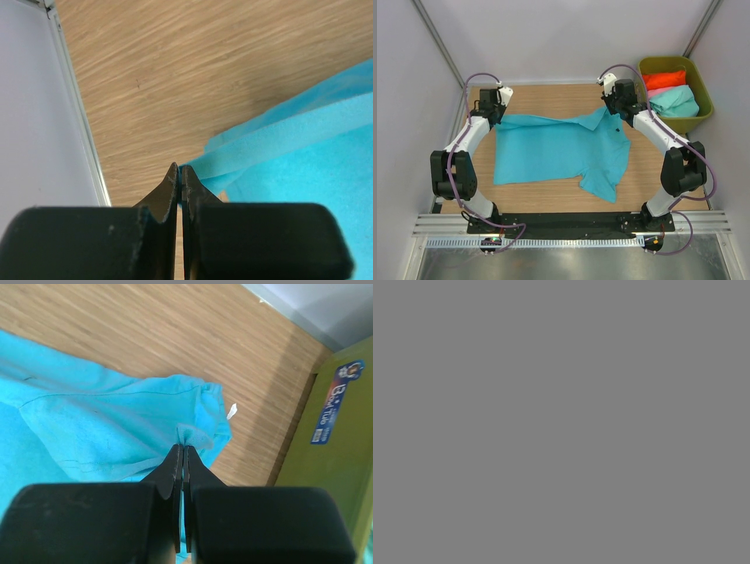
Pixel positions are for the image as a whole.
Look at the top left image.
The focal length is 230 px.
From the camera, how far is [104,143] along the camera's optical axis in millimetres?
349

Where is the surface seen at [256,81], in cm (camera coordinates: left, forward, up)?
(-7.5, 24.7, 6.5)

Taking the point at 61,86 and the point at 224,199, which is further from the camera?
the point at 61,86

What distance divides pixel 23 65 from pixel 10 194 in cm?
19.9

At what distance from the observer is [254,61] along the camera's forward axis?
245mm

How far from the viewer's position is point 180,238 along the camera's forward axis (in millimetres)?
89

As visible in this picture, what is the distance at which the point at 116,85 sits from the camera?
0.325 m

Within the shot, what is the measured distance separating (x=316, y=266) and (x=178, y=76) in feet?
0.900

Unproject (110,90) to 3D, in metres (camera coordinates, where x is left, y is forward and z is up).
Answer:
(0.111, 0.330, 0.073)

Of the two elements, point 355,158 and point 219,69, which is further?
point 219,69

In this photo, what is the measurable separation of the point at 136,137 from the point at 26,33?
26.5 centimetres

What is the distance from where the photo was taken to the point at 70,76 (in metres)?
0.381

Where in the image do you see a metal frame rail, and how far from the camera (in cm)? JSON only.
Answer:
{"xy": [78, 117], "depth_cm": 39.5}

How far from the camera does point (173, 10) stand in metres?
0.275

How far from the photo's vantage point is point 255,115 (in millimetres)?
252

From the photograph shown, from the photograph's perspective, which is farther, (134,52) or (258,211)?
(134,52)

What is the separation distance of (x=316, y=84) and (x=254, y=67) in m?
0.064

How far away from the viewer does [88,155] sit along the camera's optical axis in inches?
15.75
